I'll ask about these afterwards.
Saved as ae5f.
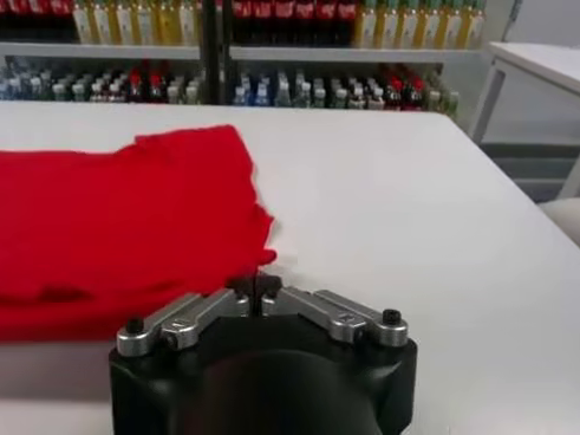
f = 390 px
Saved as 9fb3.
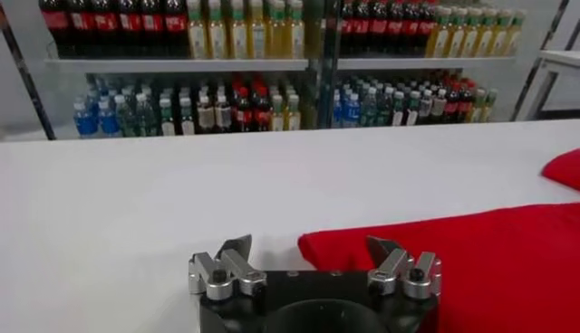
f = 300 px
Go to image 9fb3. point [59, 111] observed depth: 1.033 m.
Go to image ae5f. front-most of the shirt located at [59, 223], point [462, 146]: The shirt located at [59, 223].
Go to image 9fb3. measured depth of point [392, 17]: 1.163 m.
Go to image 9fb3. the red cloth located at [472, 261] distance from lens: 0.242 m.
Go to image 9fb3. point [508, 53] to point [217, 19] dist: 1.279 m.
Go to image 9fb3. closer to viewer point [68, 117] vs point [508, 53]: Point [68, 117].
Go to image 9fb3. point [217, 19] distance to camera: 1.033 m.
